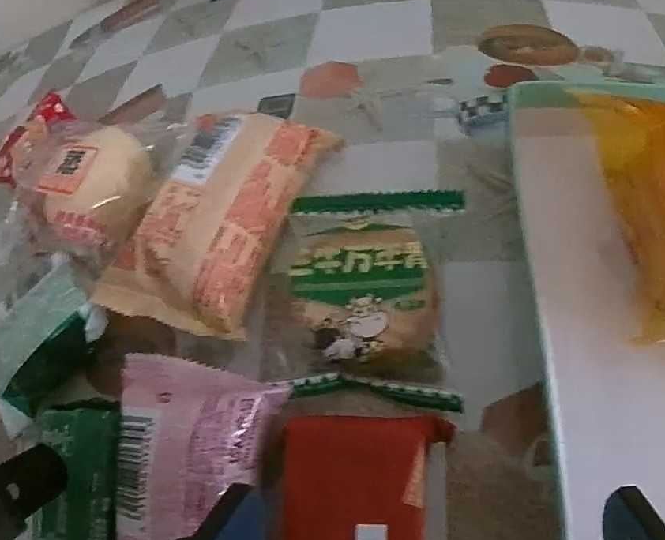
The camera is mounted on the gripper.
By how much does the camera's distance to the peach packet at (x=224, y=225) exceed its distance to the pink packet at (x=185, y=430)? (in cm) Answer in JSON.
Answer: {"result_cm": 3.5}
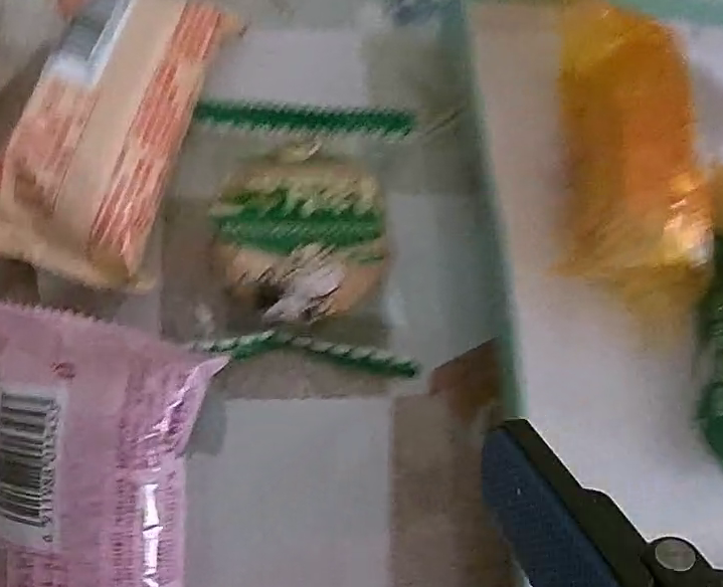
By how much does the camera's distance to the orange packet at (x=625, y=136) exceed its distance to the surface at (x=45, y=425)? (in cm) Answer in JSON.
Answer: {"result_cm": 3.5}
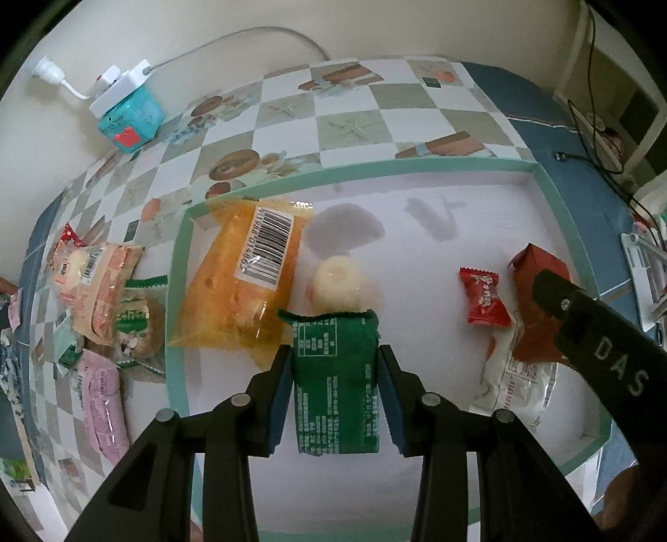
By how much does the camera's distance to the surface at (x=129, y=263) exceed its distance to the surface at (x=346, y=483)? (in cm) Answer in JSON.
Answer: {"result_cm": 5.8}
